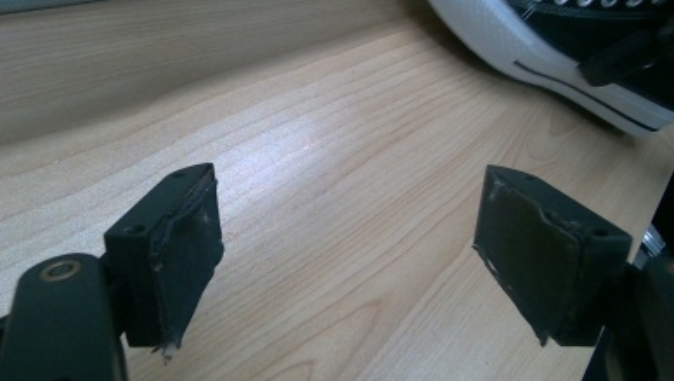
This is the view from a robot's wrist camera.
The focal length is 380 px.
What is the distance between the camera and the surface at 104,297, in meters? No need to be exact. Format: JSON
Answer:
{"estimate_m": 0.06}
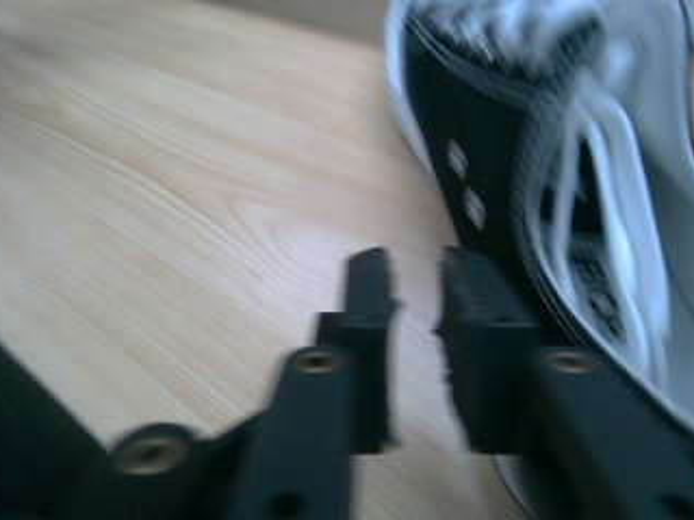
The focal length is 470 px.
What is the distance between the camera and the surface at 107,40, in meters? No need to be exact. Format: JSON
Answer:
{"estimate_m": 0.32}
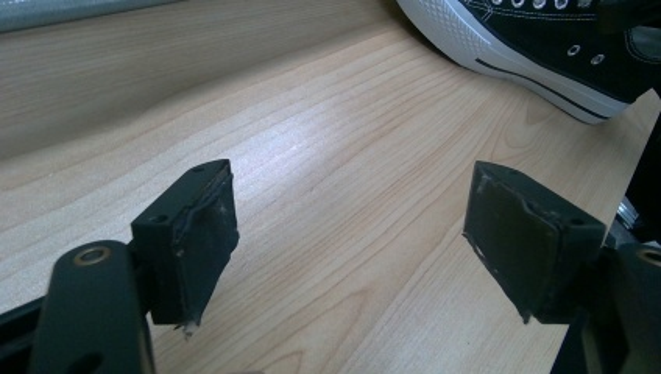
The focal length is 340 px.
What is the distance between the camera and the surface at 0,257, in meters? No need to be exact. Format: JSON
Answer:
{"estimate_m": 0.11}
